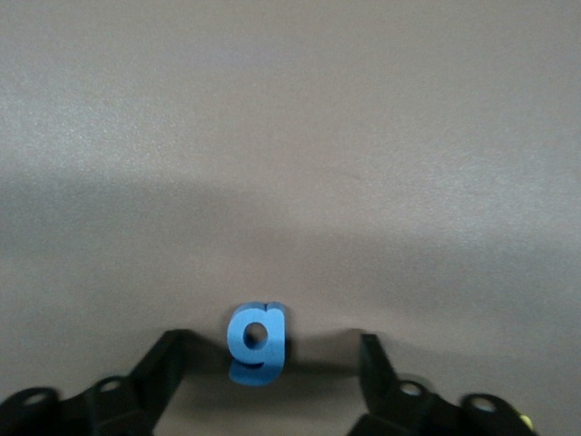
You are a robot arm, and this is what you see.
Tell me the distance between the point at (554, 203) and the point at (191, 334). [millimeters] Just about 166 mm.
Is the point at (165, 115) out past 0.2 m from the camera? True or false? False
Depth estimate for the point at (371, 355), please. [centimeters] Depth: 13.2 cm.
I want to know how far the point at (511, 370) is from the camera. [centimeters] I'd estimate 15.4 cm.
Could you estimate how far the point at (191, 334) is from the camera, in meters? It's 0.150 m away.
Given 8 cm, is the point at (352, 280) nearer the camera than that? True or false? False
